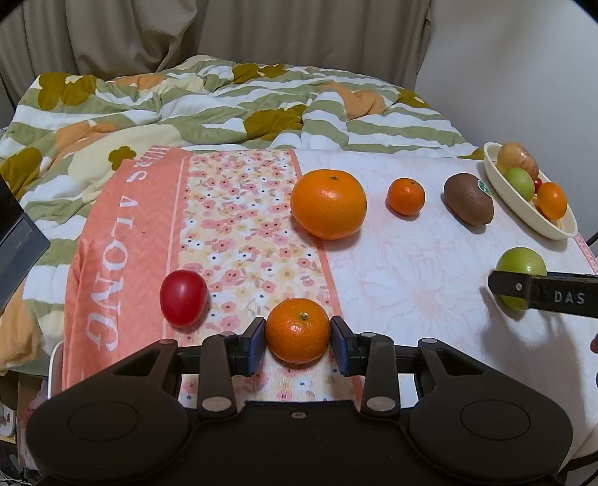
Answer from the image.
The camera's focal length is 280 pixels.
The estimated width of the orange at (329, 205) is 5.6cm.
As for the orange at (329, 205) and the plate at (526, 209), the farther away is the plate.
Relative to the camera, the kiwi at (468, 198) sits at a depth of 23.6cm.
